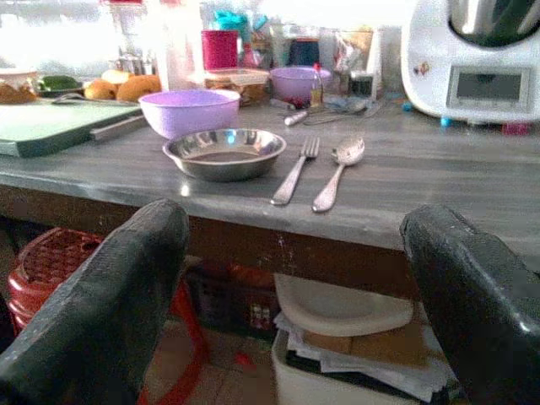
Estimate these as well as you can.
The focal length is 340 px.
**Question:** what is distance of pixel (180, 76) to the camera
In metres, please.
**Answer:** 0.632

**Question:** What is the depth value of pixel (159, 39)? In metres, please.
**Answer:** 0.606

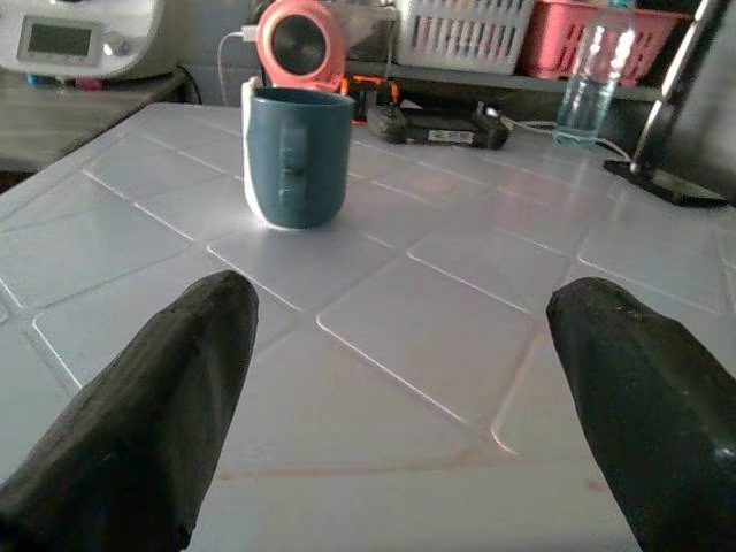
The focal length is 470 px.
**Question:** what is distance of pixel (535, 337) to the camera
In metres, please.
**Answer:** 0.262

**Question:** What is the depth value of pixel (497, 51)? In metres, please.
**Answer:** 0.787

